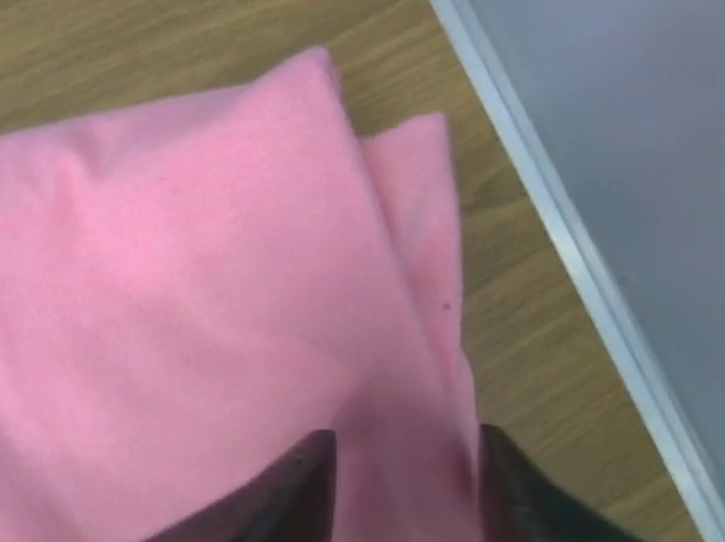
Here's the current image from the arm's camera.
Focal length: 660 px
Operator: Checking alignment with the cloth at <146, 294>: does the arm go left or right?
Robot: left
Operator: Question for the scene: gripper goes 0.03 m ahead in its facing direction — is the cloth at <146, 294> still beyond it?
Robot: yes
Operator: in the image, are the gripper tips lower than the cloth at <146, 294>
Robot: yes
